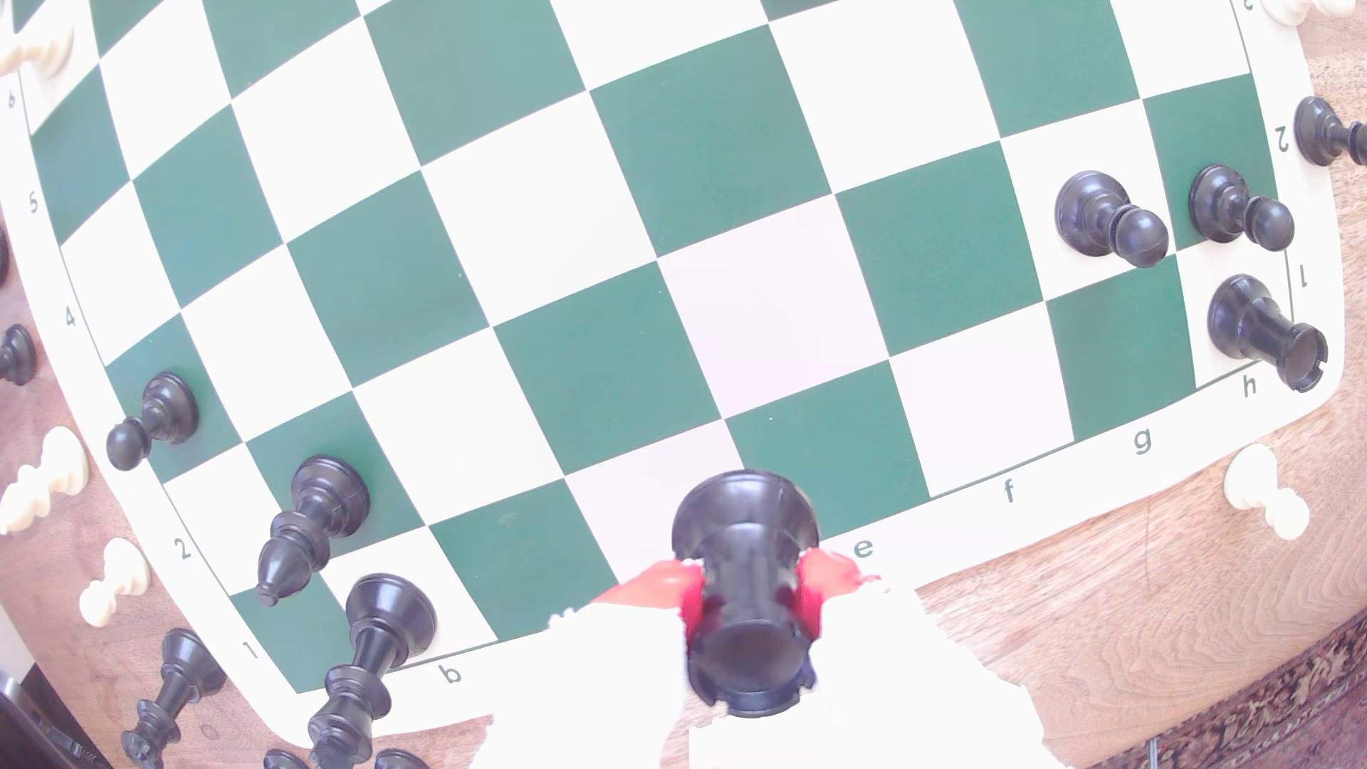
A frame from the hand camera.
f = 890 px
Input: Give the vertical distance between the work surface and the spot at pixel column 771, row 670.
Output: It's 9.3 cm up.
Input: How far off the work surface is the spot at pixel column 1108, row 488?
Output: It's 0.0 cm up.
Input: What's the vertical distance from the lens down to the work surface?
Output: It's 17.1 cm up.
